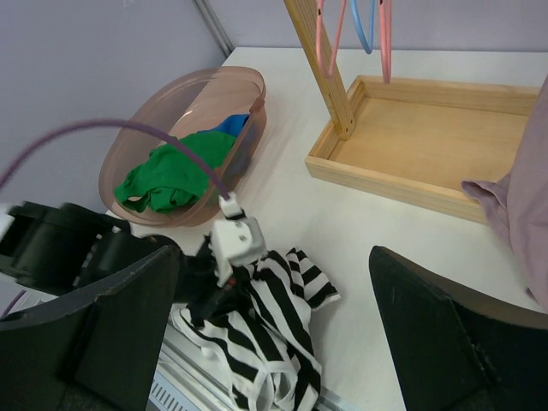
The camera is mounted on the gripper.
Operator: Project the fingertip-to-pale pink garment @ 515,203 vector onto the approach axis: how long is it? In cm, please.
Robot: ~19.3 cm.
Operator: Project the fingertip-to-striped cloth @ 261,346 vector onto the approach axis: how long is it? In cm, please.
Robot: ~6.1 cm.
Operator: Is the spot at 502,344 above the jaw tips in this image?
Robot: No.
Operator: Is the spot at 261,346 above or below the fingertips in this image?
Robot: Below.
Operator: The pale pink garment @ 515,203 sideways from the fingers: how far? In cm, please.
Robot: Right: 30.3 cm.
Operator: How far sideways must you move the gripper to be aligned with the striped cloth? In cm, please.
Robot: Left: 1.8 cm.
